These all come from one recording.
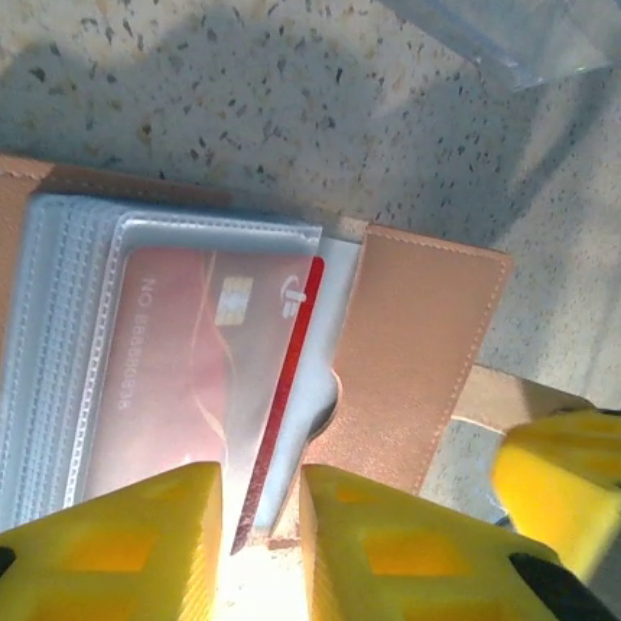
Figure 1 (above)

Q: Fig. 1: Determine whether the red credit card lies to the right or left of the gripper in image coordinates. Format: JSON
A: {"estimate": "left"}
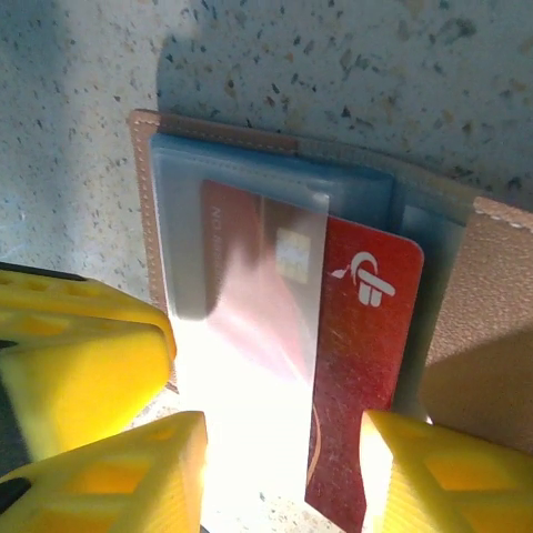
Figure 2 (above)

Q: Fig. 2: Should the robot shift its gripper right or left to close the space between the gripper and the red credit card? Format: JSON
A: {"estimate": "right"}
